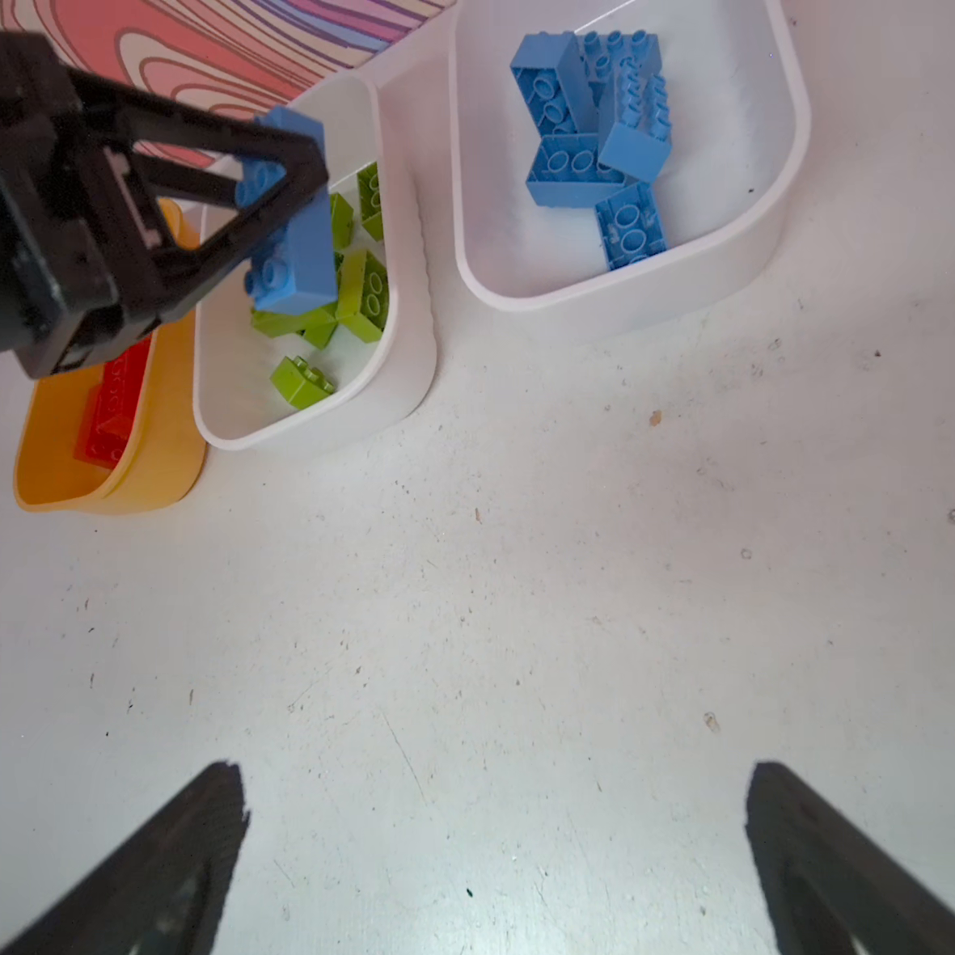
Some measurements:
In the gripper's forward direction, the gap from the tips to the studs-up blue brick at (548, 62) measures eleven inches.
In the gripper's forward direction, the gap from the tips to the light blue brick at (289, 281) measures six inches.
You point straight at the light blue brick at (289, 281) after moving three inches left and two inches up.
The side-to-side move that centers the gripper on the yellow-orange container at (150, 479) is ten inches left.
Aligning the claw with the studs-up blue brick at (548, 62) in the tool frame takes one inch right and six inches up.
